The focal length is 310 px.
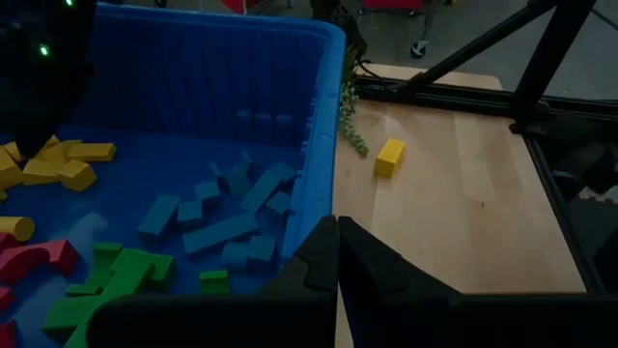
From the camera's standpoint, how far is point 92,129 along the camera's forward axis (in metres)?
0.532

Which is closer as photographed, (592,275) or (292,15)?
(592,275)

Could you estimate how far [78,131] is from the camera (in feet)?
1.728

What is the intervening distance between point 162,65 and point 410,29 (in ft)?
10.293

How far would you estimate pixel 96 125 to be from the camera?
52.9cm

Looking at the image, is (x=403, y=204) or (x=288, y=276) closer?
(x=288, y=276)

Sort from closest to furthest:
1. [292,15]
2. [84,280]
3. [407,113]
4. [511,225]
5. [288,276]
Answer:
[288,276]
[84,280]
[511,225]
[407,113]
[292,15]

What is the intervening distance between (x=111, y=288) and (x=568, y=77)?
119.05 inches

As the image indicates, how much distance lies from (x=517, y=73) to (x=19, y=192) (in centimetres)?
277.7

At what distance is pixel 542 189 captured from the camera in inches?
18.41

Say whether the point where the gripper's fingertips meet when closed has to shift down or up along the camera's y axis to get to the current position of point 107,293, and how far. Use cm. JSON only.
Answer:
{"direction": "down", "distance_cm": 9.3}

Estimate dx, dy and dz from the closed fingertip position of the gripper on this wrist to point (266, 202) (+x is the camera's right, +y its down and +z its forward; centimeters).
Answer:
(-7.0, 1.5, 30.9)

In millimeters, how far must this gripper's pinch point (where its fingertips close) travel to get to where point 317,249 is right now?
32

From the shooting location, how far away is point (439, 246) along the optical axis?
39.4 centimetres

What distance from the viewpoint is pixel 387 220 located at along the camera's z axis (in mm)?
424

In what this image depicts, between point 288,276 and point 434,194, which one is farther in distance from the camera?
point 434,194

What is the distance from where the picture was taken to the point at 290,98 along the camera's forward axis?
43.7 cm

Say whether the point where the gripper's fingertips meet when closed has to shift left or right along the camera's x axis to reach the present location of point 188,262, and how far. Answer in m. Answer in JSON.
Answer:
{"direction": "left", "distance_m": 0.155}

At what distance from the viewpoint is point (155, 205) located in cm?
39.9

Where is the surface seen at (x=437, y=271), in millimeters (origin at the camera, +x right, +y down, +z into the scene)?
(150, 111, 368)

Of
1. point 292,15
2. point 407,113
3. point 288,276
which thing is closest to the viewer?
point 288,276

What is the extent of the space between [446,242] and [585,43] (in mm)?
3535

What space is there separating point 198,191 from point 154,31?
216 millimetres

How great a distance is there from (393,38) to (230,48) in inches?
111.97

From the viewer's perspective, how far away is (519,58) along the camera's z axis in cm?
248.6

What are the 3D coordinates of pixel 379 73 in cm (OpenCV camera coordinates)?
(16.0, -24.3, 73.6)

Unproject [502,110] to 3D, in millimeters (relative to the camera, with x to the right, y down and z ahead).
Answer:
(379, -131, 612)
